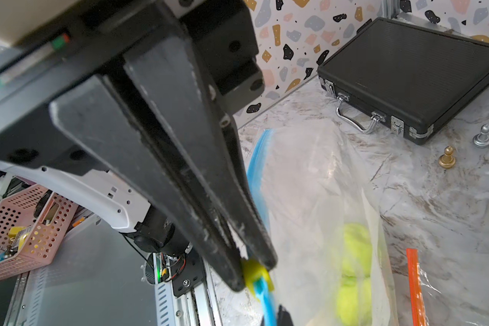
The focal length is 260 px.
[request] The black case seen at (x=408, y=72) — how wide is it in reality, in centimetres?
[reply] Somewhere near 28.7 cm.
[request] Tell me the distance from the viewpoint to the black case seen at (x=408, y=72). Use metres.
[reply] It's 0.496 m away.
